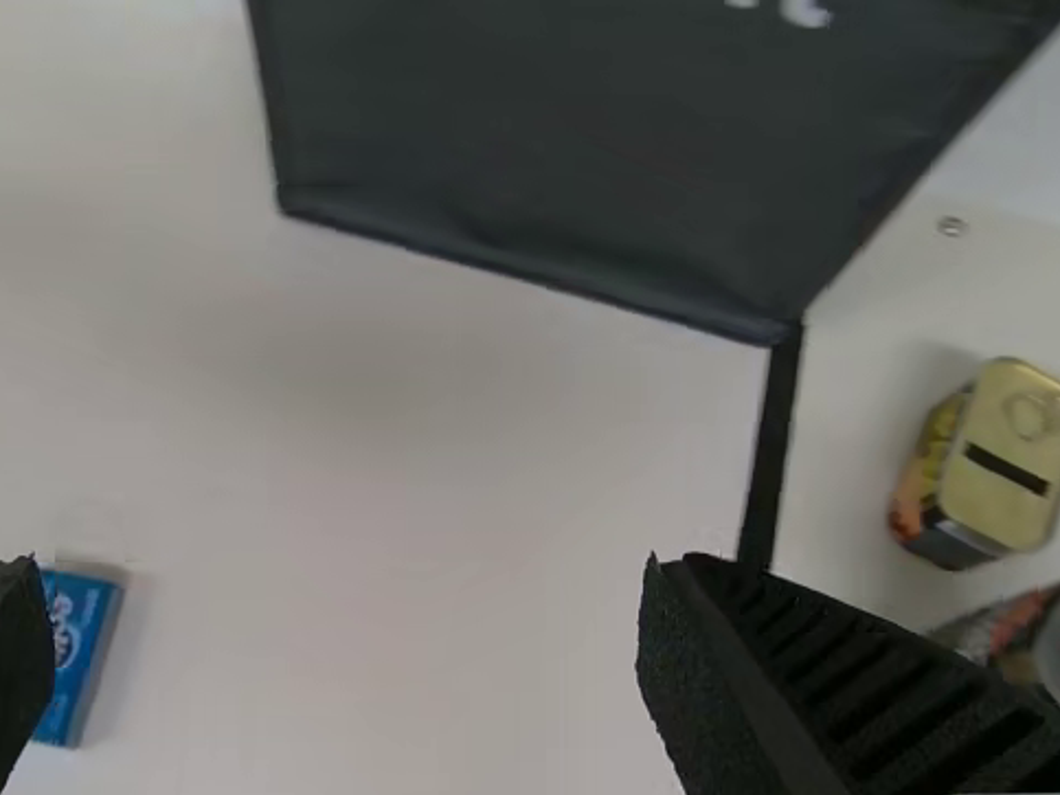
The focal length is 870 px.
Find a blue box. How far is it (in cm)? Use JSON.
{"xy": [82, 602], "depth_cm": 40.0}
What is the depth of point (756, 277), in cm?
44.3
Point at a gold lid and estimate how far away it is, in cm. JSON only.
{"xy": [1012, 451], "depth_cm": 41.9}
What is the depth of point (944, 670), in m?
0.082
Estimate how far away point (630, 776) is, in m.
0.407
